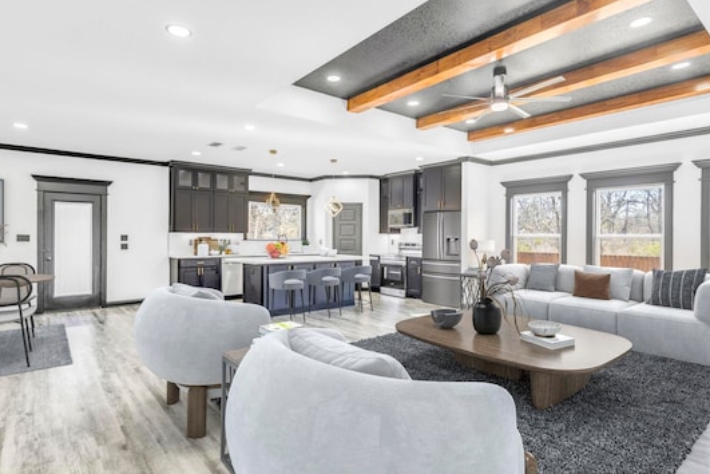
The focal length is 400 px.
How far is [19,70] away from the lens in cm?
308

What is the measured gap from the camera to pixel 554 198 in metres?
6.54

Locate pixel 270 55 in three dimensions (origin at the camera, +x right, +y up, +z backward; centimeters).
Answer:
(-60, 130, -282)

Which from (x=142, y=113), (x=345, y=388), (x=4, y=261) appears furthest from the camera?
(x=4, y=261)

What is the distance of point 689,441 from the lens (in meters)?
2.56

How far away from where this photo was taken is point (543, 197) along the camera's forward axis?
669cm

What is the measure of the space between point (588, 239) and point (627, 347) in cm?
319

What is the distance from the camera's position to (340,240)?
9072mm

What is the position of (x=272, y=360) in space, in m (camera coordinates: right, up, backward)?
(-0.28, -0.42, -1.39)

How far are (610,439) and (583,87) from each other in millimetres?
3176

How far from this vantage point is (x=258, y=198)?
872 cm

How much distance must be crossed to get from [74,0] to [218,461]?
106 inches

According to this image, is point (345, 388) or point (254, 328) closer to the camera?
point (345, 388)

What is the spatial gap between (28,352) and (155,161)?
3.88 meters

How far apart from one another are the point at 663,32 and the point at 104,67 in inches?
171

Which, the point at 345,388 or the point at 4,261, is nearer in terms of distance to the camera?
the point at 345,388

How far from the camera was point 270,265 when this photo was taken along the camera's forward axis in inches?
253

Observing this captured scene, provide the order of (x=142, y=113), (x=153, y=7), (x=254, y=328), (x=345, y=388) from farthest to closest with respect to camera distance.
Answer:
1. (x=142, y=113)
2. (x=254, y=328)
3. (x=153, y=7)
4. (x=345, y=388)

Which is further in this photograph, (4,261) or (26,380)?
(4,261)

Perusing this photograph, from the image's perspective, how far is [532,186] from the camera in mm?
6711

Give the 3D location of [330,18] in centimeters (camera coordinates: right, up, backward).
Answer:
(-14, 129, -233)

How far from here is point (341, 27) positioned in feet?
7.99

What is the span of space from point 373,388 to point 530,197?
647 centimetres
